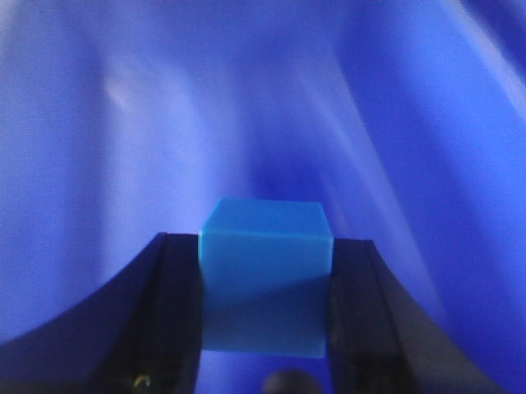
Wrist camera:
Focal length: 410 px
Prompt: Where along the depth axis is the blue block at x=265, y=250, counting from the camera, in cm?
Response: 9.7 centimetres

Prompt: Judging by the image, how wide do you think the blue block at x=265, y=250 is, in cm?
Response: 3.0 centimetres

